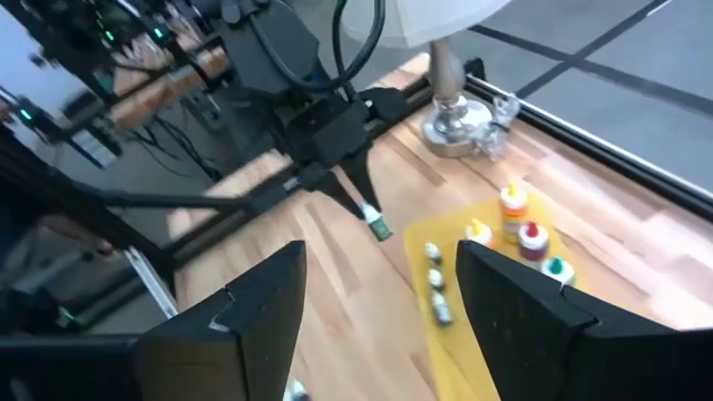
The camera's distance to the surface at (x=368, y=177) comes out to 0.373 metres.
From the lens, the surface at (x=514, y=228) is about 0.489 metres away.
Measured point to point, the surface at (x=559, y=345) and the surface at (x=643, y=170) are 0.579 metres apart.
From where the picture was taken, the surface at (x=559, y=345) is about 0.066 metres away.
